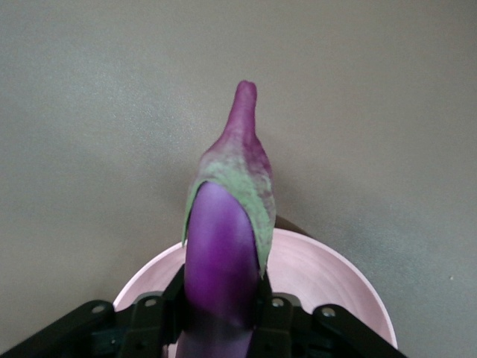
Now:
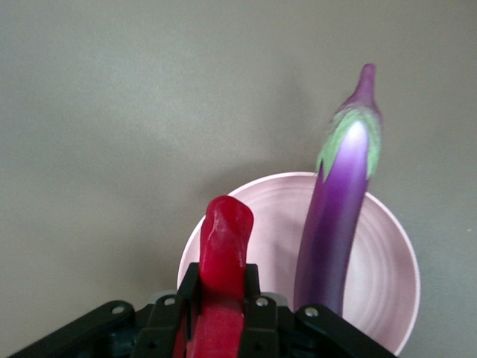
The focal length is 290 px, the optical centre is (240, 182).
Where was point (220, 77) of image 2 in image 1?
[147, 105]
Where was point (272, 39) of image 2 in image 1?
[210, 57]
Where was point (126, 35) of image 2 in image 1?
[21, 52]
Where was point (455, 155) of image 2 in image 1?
[435, 192]
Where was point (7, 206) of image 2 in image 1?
out of view
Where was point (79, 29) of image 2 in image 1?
out of view
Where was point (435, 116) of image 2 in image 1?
[410, 147]
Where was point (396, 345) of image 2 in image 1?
out of view
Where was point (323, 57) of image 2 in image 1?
[274, 78]
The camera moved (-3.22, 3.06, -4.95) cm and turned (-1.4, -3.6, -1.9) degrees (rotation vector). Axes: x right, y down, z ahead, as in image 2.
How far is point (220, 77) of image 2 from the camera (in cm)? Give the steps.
Match in image 1: (147, 105)
Lens distortion: small
With the camera's turn undone = (147, 105) rotated by (1.4, 3.6, 1.9) degrees = (169, 96)
Shift in x = 169 - 220 = -51 px
Pixels from centre = 169 - 240 = -71 px
Depth = (focal length · move right - pixels from centre · move ahead) / shift = (290 · (-3.22) - (-71) · (-4.95)) / (-51) = (-933.8 - 351.45) / (-51) = -1285.25 / (-51) = 25.2 cm
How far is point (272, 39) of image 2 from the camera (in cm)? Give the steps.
Match in image 1: (210, 57)
Lens distortion: small
With the camera's turn undone = (210, 57) rotated by (1.4, 3.6, 1.9) degrees = (232, 48)
Shift in x = 232 - 272 = -40 px
Pixels from centre = 232 - 240 = -8 px
Depth = (focal length · move right - pixels from centre · move ahead) / shift = (290 · (-3.22) - (-8) · (-4.95)) / (-40) = (-933.8 - 39.6) / (-40) = -973.4 / (-40) = 24.3 cm
